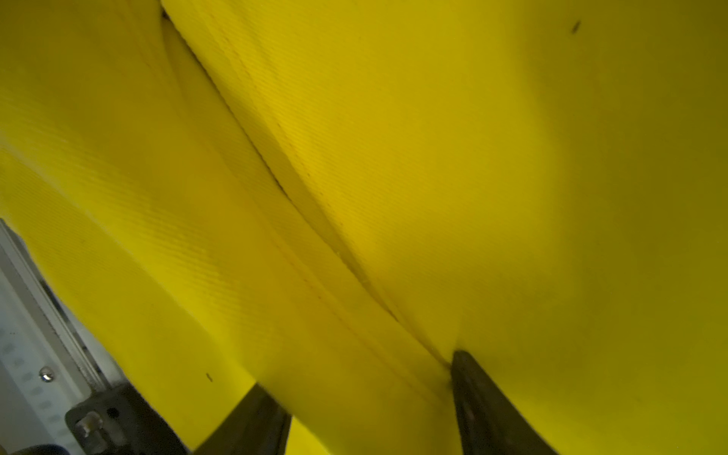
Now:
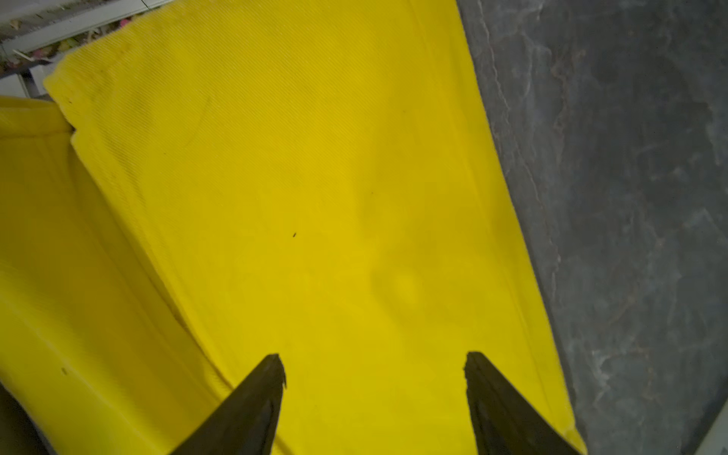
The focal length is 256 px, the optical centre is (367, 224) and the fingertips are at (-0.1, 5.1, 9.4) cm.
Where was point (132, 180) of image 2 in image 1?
[254, 36]
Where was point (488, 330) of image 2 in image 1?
out of view
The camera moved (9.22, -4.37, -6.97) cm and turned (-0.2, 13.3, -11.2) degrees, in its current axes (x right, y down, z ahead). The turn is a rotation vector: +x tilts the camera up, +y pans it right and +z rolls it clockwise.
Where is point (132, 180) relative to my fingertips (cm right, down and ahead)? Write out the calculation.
Same point in image 1: (254, 36)
Lens distortion: small
With the camera's turn undone = (254, 36) rotated by (0.2, -13.3, 11.2) degrees = (220, -16)
Parallax in y = -16 - 180 = -196 px
Pixels from centre = -16 - 224 = -240 px
Depth = (focal length × move down - pixels from centre × move ahead) / parallax = (256 × (-4.37) - (-240) × (-6.97)) / (-196) = (-1118.72 - 1672.8) / (-196) = -2791.52 / (-196) = 14.2 cm
Right of the camera ≈ -13.1 cm
Down from the camera ≈ -2.3 cm
From the fingertips = (right, down, depth) - fingertips = (-13.1, -2.3, 14.2) - (-0.1, 5.1, 9.4) = (-13.0, -7.4, 4.8) cm
Would closing now pinch that exact spot? no
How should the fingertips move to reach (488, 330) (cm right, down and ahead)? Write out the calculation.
Same point in image 1: out of view, so can't triangulate
Estimated depth ≈ 15.1 cm
Right of the camera ≈ 7.1 cm
Down from the camera ≈ 5.9 cm
From the fingertips = (right, down, depth) - fingertips = (7.1, 5.9, 15.1) - (-0.1, 5.1, 9.4) = (7.2, 0.8, 5.7) cm
Would closing now pinch that exact spot? no
